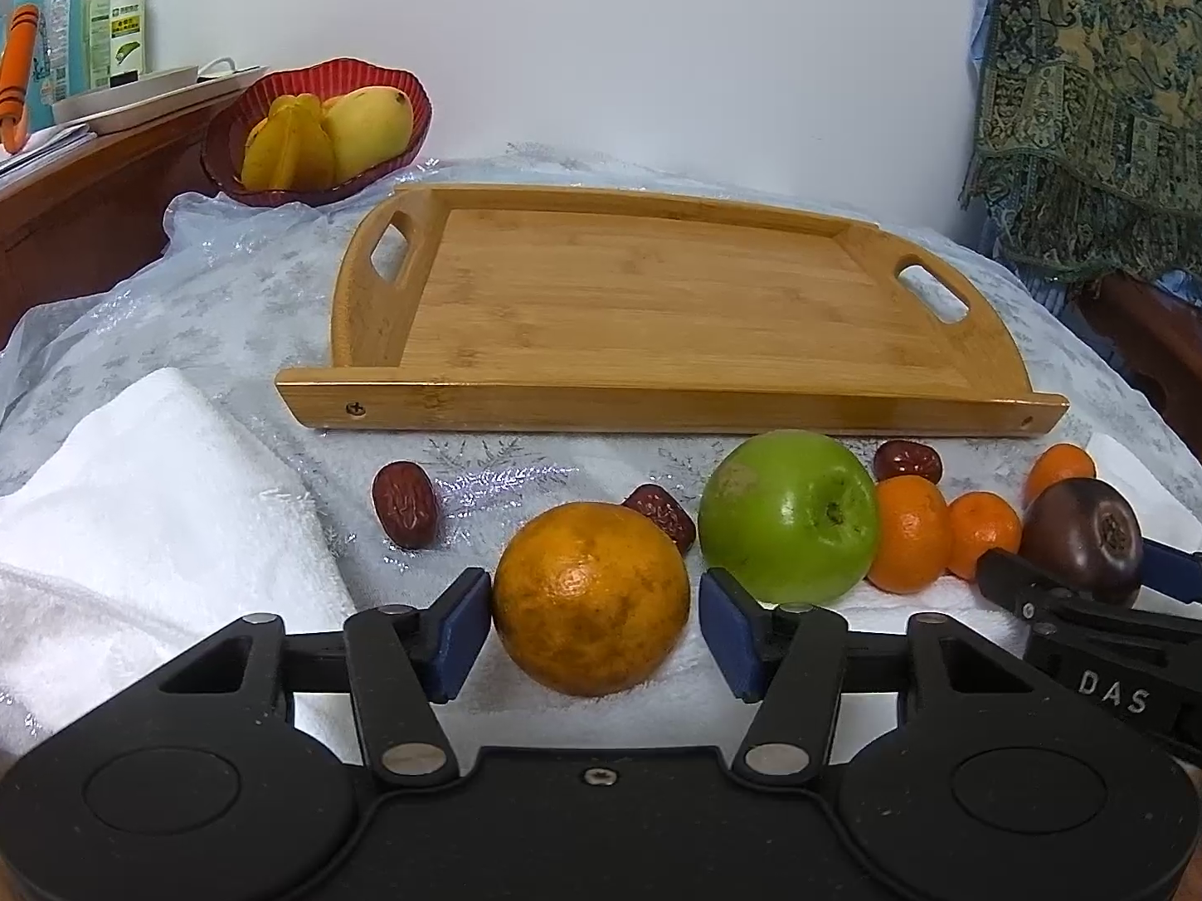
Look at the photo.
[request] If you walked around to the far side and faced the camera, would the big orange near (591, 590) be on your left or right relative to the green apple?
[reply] right
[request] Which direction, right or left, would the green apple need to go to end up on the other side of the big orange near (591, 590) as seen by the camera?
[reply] left
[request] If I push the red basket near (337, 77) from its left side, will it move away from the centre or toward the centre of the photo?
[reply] toward the centre
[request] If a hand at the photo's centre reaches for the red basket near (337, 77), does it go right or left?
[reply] left
